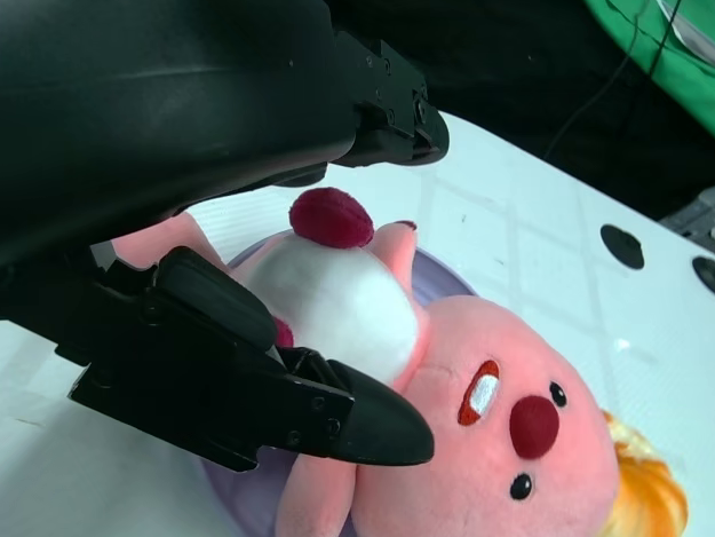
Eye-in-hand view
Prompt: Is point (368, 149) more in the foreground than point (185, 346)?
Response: no

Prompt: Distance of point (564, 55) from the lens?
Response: approximately 666 mm

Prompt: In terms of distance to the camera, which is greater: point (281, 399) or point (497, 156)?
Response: point (497, 156)

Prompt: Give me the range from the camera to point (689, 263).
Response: approximately 507 mm

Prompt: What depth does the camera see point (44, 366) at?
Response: approximately 201 mm

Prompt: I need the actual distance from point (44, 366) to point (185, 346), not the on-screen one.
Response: approximately 161 mm

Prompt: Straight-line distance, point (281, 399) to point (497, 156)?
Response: approximately 434 mm

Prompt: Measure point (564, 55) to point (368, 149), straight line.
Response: approximately 688 mm

